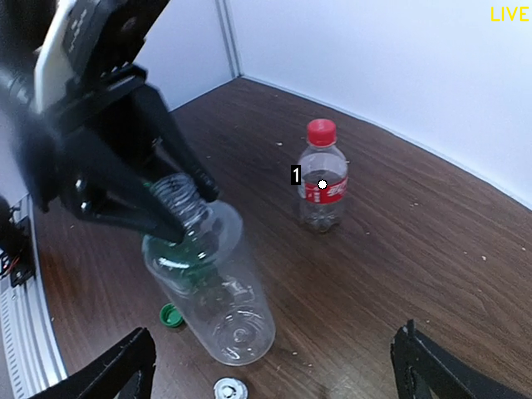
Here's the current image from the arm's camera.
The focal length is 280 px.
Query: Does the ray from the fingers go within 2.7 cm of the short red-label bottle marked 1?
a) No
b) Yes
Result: a) No
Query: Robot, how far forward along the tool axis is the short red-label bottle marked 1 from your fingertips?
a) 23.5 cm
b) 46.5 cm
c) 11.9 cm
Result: a) 23.5 cm
